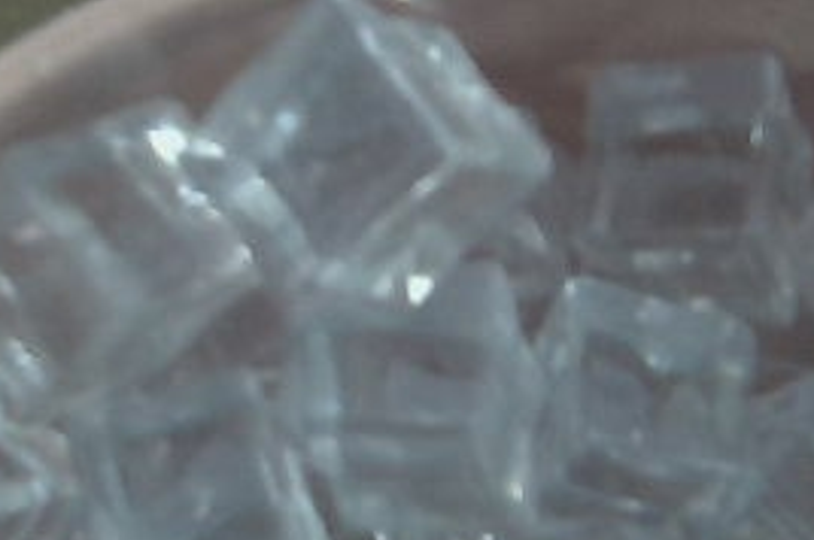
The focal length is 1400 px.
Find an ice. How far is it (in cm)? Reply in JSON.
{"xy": [369, 116], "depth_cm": 13.8}
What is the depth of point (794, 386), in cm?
15.5
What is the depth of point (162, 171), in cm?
13.7
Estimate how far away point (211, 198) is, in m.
0.139
